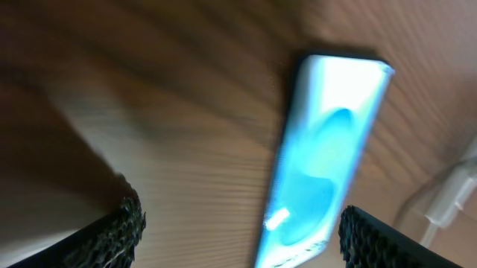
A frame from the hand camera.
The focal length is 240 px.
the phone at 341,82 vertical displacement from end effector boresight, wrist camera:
Up: 42 millimetres
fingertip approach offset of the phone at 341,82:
52 millimetres
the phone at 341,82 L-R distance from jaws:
Right: 52 millimetres
